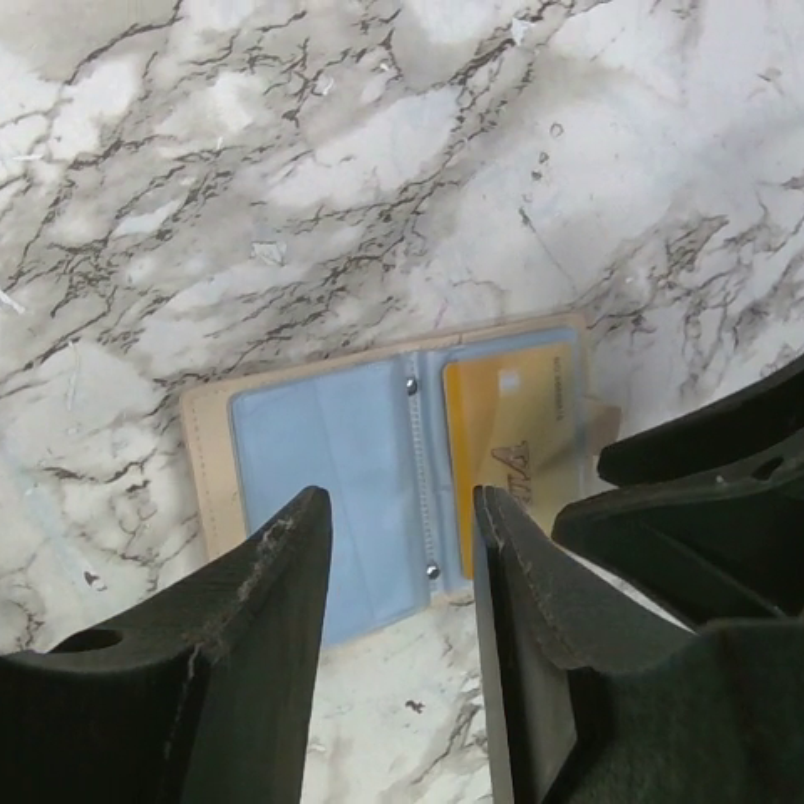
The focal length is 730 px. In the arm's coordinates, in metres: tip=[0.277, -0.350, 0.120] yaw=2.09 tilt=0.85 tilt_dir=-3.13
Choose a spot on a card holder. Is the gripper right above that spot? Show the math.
Card holder: at (342, 431)
Where the gripper would land: (266, 427)
Offset right in the image ≈ 0.026 m
Offset up in the image ≈ -0.003 m
Image right, in the arm's axes = (cos(yaw), sin(yaw)) = (cos(2.09), sin(2.09)) = (-0.496, 0.868)
Image up, in the arm's axes = (-sin(yaw), cos(yaw)) = (-0.868, -0.496)
Move = offset right × image right + offset up × image up = 0.026 × (-0.496, 0.868) + (-0.003) × (-0.868, -0.496) = (-0.010, 0.024) m
Target = tip + move = (0.277, -0.350) + (-0.010, 0.024) = (0.267, -0.326) m
Distance to move = √((-0.010)² + 0.024²) = 0.026 m
Lined up (within 0.02 m)? 0.026 ≥ 0.02, so no
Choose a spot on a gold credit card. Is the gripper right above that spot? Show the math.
Gold credit card: at (515, 448)
Where the gripper would land: (266, 427)
Offset right in the image ≈ 0.093 m
Offset up in the image ≈ -0.015 m
Image right, in the arm's axes = (cos(yaw), sin(yaw)) = (cos(2.09), sin(2.09)) = (-0.496, 0.868)
Image up, in the arm's axes = (-sin(yaw), cos(yaw)) = (-0.868, -0.496)
Move = offset right × image right + offset up × image up = 0.093 × (-0.496, 0.868) + (-0.015) × (-0.868, -0.496) = (-0.033, 0.088) m
Target = tip + move = (0.277, -0.350) + (-0.033, 0.088) = (0.244, -0.262) m
Distance to move = √((-0.033)² + 0.088²) = 0.094 m
Lined up (within 0.02 m)? 0.094 ≥ 0.02, so no
